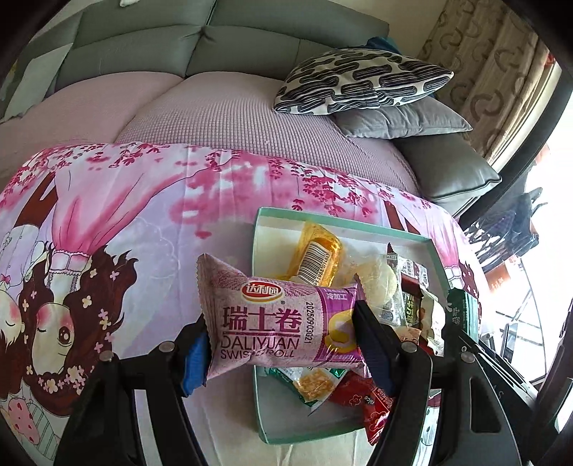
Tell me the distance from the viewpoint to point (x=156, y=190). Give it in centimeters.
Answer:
23.9 centimeters.
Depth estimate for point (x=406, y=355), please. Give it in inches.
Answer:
2.6 inches.
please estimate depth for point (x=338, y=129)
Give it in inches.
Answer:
17.7 inches.
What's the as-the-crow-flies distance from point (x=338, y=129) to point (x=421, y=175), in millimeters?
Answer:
255 millimeters.
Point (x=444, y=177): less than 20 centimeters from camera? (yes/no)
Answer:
No.
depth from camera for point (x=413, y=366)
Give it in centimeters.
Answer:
5.8 centimeters.
